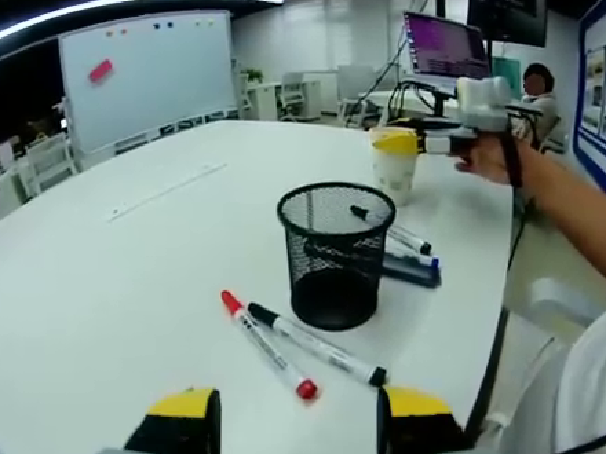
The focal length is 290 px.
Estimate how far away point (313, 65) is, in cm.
471.7
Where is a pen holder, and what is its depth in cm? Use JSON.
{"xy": [335, 252], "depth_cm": 19.3}
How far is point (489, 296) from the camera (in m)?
0.252
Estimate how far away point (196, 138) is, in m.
0.960
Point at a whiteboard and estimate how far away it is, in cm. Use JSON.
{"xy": [170, 74], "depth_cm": 111.8}
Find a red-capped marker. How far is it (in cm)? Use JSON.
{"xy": [305, 387], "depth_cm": 18.8}
